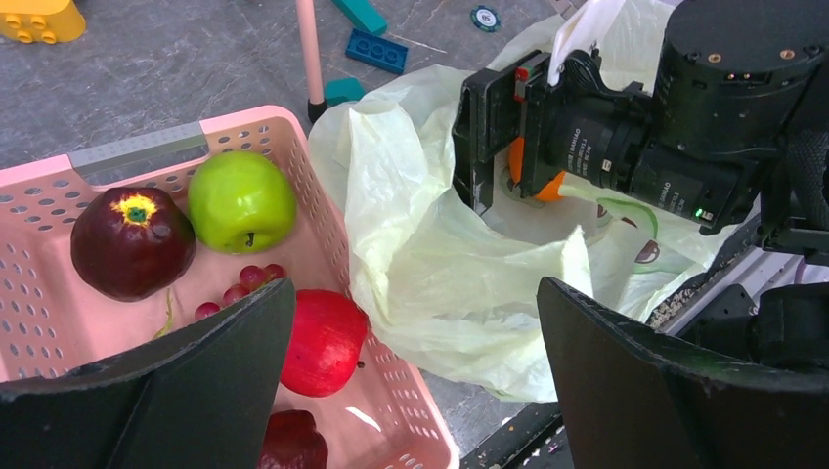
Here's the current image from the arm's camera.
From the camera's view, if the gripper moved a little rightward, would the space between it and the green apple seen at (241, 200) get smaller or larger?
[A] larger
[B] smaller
[A] larger
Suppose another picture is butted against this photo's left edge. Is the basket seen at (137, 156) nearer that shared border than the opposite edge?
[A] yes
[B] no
[A] yes
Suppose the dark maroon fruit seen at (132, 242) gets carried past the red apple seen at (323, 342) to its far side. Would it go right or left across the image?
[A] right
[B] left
[A] right
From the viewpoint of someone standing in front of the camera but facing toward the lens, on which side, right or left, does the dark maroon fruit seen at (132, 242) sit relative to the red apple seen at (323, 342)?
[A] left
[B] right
[B] right
